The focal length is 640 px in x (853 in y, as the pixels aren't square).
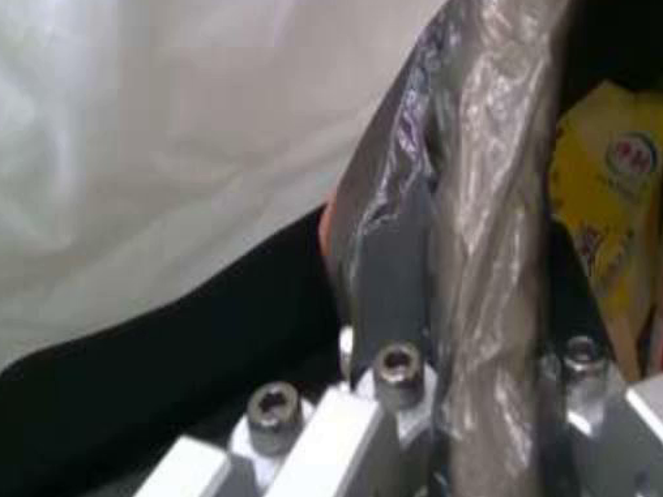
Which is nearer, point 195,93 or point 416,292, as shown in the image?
point 416,292

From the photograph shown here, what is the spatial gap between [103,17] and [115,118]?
0.026 m

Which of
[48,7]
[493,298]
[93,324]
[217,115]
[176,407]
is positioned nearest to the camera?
[493,298]

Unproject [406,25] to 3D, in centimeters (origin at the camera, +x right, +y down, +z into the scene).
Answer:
(2.7, -5.9, 22.4)

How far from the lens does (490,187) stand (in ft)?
0.332

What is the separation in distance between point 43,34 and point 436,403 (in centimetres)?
13.6

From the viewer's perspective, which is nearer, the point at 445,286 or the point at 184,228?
the point at 445,286

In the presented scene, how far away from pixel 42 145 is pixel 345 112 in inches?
4.05

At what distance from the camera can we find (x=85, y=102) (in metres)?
0.193

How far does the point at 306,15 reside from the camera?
0.207 m

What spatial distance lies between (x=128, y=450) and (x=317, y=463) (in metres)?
0.308

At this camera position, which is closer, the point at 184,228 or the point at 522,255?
the point at 522,255

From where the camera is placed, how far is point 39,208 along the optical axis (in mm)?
208

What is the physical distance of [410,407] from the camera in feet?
0.337

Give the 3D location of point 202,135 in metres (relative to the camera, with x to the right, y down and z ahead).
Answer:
(-0.042, -0.029, 0.221)

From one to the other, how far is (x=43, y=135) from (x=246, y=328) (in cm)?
17.9

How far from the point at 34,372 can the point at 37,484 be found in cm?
7.3

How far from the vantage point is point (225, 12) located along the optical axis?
195mm

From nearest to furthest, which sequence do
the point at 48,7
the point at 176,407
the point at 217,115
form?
the point at 48,7 < the point at 217,115 < the point at 176,407

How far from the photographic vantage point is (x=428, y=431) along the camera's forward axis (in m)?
0.100

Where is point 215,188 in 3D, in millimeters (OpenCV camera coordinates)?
(-42, -17, 244)

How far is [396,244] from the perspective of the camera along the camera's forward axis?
0.403ft

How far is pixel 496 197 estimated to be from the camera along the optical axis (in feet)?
0.331
